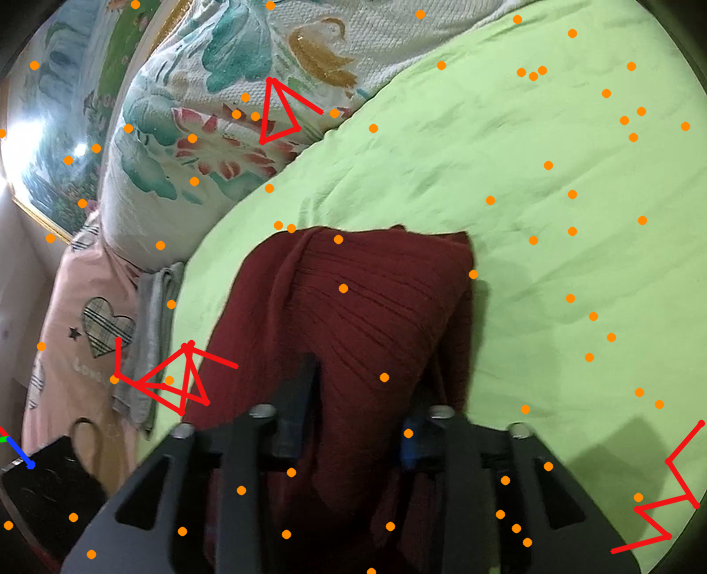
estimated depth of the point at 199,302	476 millimeters
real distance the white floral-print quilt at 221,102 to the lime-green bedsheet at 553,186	431 millimeters
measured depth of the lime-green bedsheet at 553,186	106 millimeters
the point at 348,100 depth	307 millimeters
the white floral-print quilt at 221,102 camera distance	306 millimeters
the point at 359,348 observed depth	104 millimeters
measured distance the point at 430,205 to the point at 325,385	131 millimeters
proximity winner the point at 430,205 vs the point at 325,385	the point at 325,385
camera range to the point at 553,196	105 millimeters
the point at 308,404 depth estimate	87 millimeters
